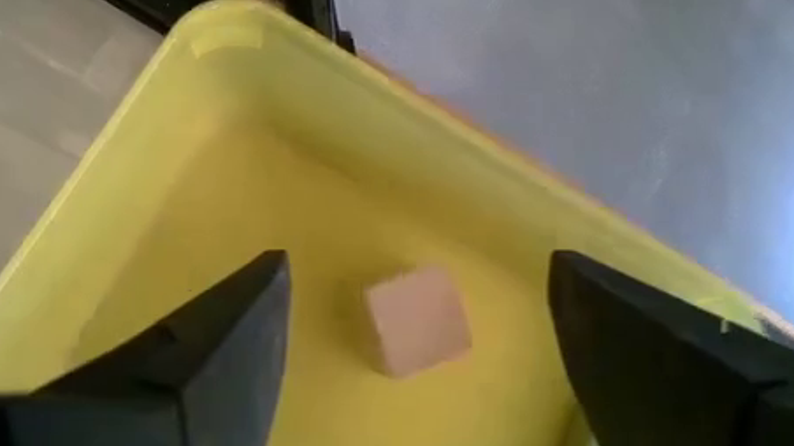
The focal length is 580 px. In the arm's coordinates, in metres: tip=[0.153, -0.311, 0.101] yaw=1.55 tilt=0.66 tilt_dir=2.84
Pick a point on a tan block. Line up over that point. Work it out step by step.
Tan block: at (417, 320)
Going straight down, the gripper lands at: (328, 313)
Gap right in the image ≈ 0.023 m
Gap up in the image ≈ -0.004 m
Image right, in the arm's axes = (cos(yaw), sin(yaw)) = (cos(1.55), sin(1.55)) = (0.021, 1.000)
Image up, in the arm's axes = (-sin(yaw), cos(yaw)) = (-1.000, 0.021)
Move = gap right × image right + gap up × image up = 0.023 × (0.021, 1.000) + (-0.004) × (-1.000, 0.021) = (0.004, 0.023) m
Goal = tip + move = (0.153, -0.311) + (0.004, 0.023) = (0.157, -0.288) m
Distance to move = √(0.004² + 0.023²) = 0.023 m
Lined up before the move (within 0.02 m)? 0.023 ≥ 0.02, so no
